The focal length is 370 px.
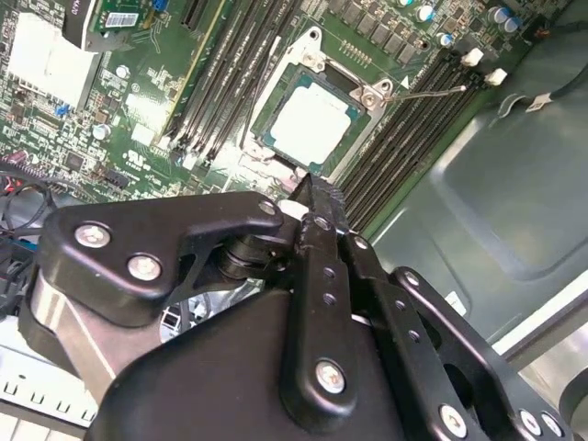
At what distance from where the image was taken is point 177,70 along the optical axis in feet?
0.77

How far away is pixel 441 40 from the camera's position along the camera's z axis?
8.62 inches

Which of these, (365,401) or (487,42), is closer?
(365,401)

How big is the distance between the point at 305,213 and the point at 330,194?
3.2cm

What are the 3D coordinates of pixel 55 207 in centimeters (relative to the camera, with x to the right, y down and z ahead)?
(-18.7, -0.8, 28.4)

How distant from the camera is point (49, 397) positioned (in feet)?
0.87

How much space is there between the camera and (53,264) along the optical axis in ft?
0.22

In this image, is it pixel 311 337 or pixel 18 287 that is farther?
pixel 18 287

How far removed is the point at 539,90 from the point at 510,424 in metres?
0.20

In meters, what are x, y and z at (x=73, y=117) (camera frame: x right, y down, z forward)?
(-0.152, -0.070, 0.250)

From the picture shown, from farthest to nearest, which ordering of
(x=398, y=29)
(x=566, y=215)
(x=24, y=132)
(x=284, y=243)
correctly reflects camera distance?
1. (x=24, y=132)
2. (x=398, y=29)
3. (x=566, y=215)
4. (x=284, y=243)

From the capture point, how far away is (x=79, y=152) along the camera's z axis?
0.26 metres

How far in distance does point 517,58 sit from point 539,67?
21 millimetres

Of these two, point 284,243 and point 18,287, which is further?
point 18,287

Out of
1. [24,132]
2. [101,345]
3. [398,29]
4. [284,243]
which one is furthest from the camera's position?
[24,132]

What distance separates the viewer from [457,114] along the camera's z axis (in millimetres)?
246

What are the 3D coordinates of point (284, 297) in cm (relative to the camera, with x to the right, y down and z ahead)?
(-0.2, 2.0, 9.0)

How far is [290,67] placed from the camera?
0.23 m

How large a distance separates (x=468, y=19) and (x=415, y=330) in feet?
0.70

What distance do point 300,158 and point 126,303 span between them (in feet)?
0.66

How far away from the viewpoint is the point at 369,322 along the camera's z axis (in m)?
0.10

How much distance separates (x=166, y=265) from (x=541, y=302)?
13.9 cm

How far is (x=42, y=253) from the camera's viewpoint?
0.07 metres
